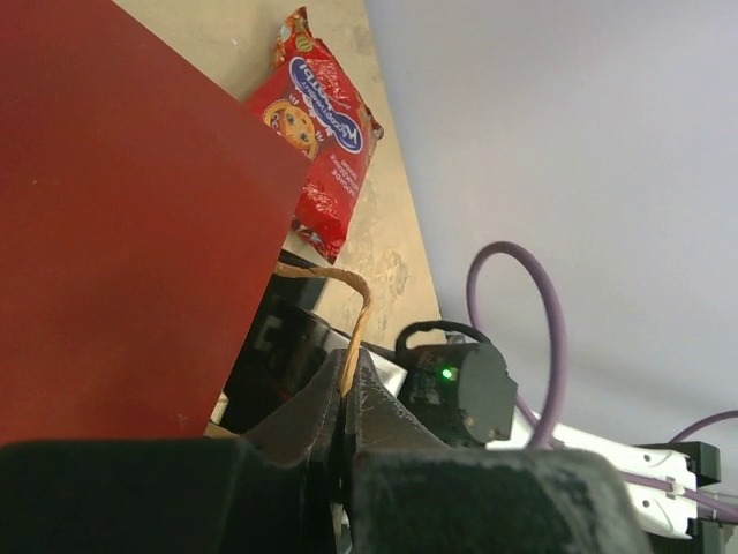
Operator: Which lies at the greater depth: pixel (391, 192) or pixel (642, 474)?
a) pixel (391, 192) b) pixel (642, 474)
Robot: a
Operator: Which one's nearer, pixel (514, 201) or pixel (631, 70)?
a) pixel (631, 70) b) pixel (514, 201)
Robot: a
Operator: what's the gap in depth from pixel (213, 69) to pixel (492, 37)
a) 84 mm b) 55 mm c) 195 mm d) 128 mm
Robot: c
Operator: Let me know the depth of pixel (557, 57).
a) 626 mm b) 301 mm
Robot: a
Operator: Between pixel (213, 69) and pixel (631, 70), how far is it?
a) 527 mm b) 1039 mm
Robot: a
